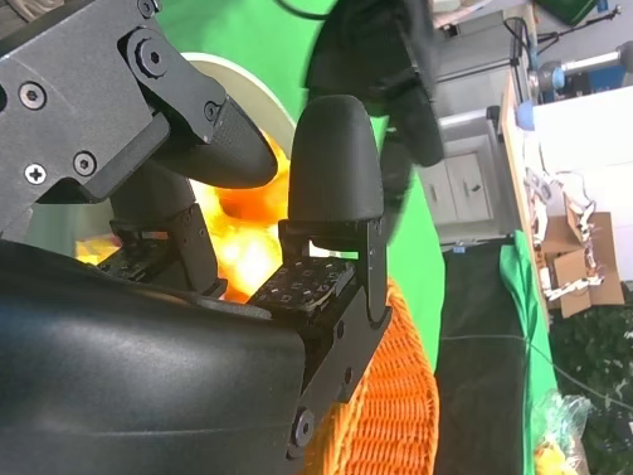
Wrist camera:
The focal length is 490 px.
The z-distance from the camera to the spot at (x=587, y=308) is 2.1 meters.
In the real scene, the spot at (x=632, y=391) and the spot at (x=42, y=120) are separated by 4.3 meters, point to point.
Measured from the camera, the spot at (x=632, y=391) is 3.5 meters away.
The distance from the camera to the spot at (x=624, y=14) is 3.7 meters.
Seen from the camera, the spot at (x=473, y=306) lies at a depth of 1.2 meters.
